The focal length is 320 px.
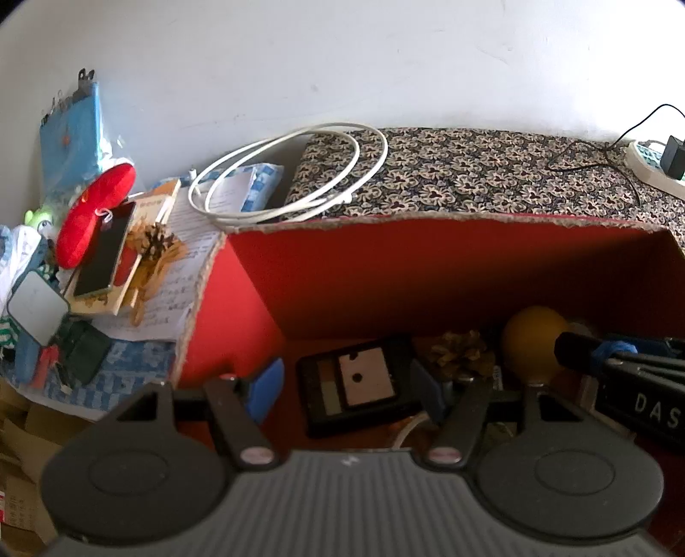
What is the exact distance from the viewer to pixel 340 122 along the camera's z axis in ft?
1.543

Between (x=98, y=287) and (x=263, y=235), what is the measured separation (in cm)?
30.9

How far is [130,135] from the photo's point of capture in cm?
46.1

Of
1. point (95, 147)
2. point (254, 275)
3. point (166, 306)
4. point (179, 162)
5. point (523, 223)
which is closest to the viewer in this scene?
point (523, 223)

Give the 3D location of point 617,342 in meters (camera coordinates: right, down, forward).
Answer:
(0.119, 0.025, 0.106)

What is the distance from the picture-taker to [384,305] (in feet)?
0.695

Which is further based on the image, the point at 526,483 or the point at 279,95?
the point at 279,95

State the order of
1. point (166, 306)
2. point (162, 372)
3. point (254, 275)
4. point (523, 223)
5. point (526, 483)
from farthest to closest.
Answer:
point (166, 306) → point (162, 372) → point (254, 275) → point (523, 223) → point (526, 483)

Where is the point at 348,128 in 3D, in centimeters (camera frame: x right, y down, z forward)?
(-0.9, -25.5, 47.4)

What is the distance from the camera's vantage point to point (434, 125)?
0.471m

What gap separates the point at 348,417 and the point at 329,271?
9.8 centimetres

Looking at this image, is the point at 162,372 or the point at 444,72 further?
the point at 444,72

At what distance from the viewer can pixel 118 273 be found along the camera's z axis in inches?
12.93

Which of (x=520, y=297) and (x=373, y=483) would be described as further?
(x=520, y=297)

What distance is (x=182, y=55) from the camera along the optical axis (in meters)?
0.362

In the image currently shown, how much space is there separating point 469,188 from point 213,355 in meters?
0.341

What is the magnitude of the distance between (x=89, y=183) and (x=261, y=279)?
0.504m

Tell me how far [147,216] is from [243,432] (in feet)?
1.444

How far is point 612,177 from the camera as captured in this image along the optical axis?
0.361 meters

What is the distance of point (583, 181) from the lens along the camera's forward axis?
1.177ft

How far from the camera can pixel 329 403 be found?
0.210 m

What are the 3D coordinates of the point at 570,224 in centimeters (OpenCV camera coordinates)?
(12.1, -3.5, 14.7)

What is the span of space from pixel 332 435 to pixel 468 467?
17.2 cm
